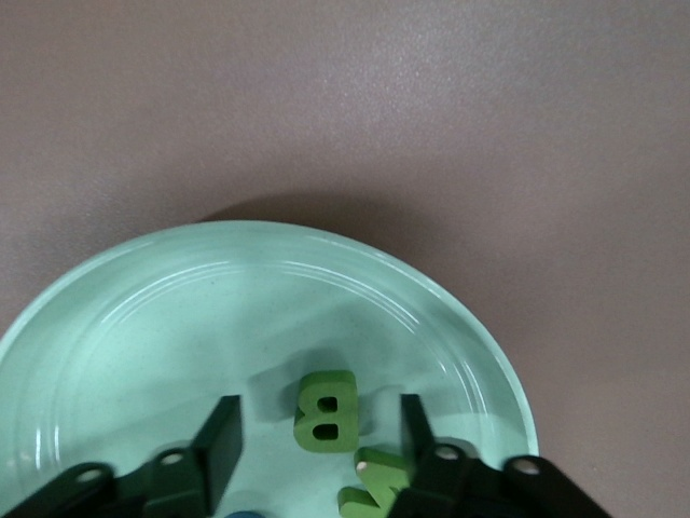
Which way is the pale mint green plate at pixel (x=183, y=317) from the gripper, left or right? It's left for the pale mint green plate.
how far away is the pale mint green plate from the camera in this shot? I'd estimate 15.4 cm.
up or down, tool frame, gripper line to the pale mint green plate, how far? The pale mint green plate is 3.9 cm up.
